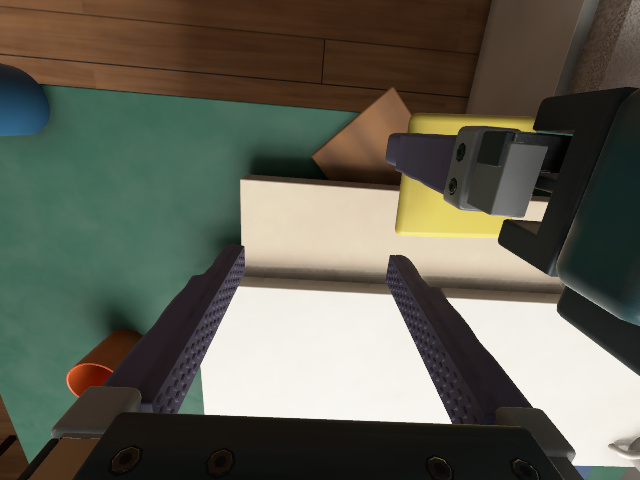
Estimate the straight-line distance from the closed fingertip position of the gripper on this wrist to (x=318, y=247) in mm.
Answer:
187

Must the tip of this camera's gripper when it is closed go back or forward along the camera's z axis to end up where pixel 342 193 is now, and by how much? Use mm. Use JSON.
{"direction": "forward", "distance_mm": 164}

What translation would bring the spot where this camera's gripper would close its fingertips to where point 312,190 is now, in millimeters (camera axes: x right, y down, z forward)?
(-7, -69, 162)

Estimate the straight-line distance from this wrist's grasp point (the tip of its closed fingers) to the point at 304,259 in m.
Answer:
0.19

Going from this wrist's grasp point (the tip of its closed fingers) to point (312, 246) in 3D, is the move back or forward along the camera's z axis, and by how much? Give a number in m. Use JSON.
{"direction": "forward", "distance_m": 0.186}

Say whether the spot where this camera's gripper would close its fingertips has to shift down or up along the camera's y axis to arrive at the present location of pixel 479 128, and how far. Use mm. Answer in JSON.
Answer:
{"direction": "up", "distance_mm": 42}

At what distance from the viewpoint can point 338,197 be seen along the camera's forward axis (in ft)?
1.09

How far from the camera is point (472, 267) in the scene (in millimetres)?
370

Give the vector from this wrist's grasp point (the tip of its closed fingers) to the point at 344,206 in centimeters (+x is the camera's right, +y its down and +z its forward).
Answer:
(3.0, -5.2, 17.0)

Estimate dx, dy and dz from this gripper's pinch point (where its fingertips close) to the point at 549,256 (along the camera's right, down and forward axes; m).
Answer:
(0.053, -0.010, -0.102)

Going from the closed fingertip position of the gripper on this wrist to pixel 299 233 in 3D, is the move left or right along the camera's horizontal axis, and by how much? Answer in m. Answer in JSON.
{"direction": "left", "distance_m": 0.023}

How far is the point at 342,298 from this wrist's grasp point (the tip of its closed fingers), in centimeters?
19.5

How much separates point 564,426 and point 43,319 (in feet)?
2.59

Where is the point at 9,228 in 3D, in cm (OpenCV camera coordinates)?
(-39.8, -1.5, 37.7)

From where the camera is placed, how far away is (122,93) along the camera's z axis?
32.6 cm

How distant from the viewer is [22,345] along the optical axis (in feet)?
1.45

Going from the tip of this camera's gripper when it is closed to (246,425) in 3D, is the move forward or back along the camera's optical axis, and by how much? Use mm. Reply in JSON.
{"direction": "back", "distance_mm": 113}

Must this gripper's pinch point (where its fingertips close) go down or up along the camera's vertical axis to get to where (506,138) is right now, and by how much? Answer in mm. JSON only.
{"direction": "up", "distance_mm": 36}

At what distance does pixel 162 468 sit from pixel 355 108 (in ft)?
3.66

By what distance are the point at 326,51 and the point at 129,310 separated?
37.57 inches
